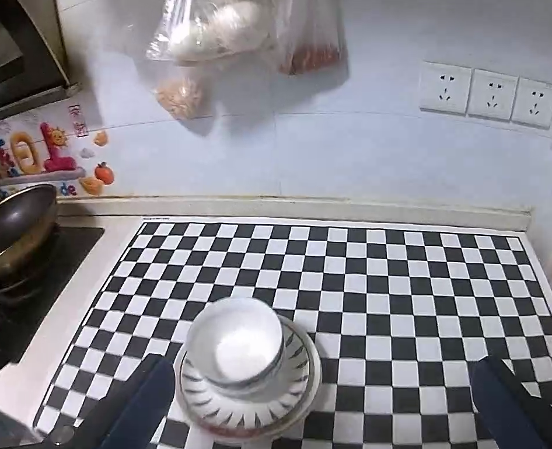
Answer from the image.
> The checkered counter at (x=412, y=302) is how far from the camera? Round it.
57 cm
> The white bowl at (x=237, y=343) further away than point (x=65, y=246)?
no
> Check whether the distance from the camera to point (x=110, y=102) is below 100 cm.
yes
